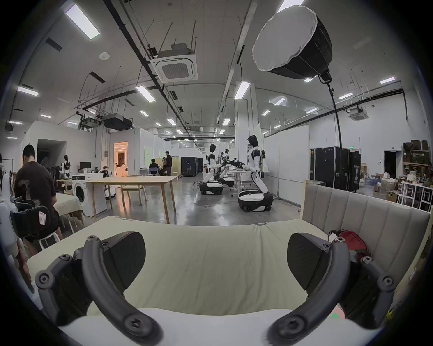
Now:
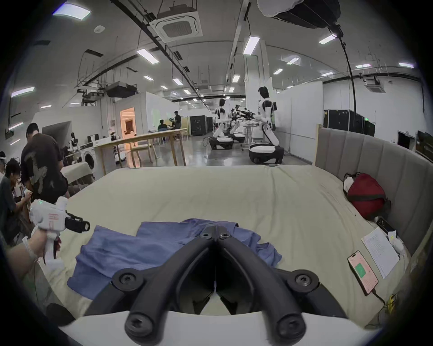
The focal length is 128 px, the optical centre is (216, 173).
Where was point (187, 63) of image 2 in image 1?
[182, 103]
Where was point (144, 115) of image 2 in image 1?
[137, 152]
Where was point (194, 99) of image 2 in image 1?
[186, 139]
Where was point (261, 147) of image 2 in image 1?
[250, 196]
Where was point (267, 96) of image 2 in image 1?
[256, 145]
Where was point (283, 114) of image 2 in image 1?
[271, 158]
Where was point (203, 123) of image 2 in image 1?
[193, 164]
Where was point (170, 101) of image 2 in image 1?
[162, 140]
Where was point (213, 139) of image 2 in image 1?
[203, 185]
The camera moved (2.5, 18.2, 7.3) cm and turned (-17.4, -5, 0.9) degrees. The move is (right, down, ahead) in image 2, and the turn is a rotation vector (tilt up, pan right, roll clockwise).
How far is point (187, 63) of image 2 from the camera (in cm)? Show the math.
In image 1: (182, 103)
Lens distortion: too large to triangulate
Estimated depth ≈ 569.6 cm
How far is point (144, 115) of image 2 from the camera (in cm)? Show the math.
In image 1: (137, 152)
Lens distortion: too large to triangulate
Estimated depth ≈ 572.8 cm
